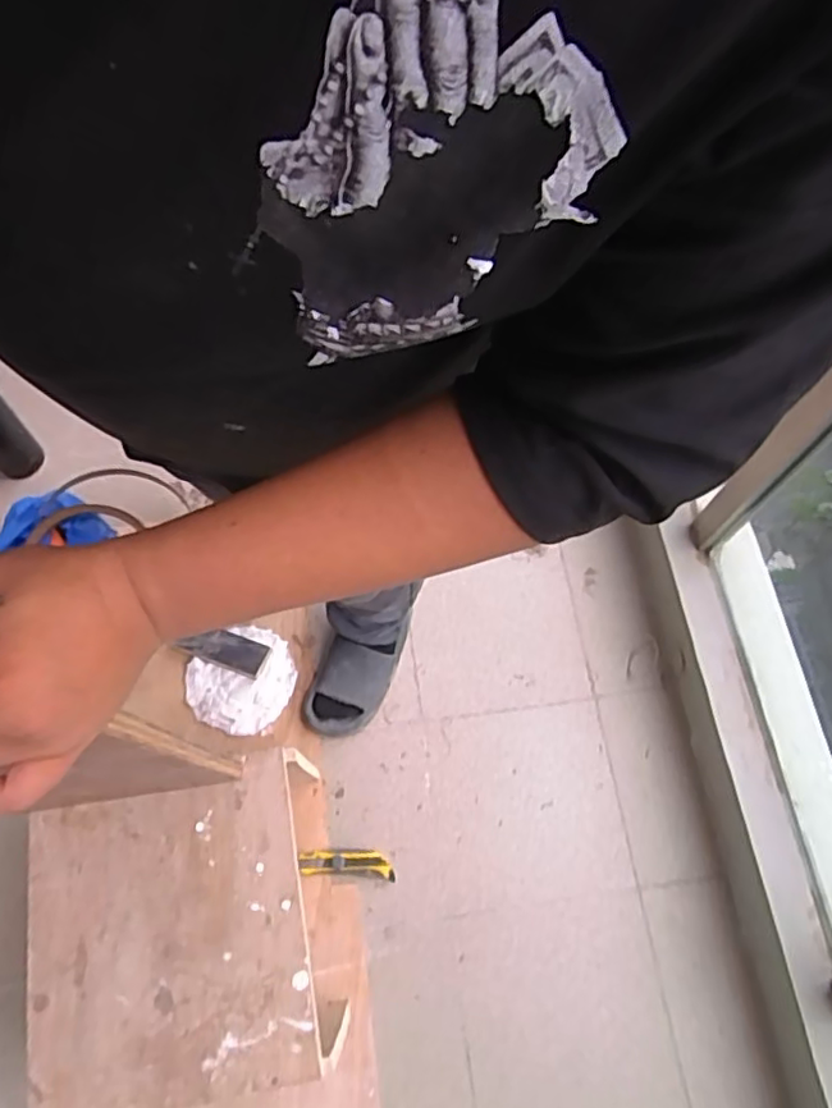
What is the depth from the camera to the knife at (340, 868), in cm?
112.1
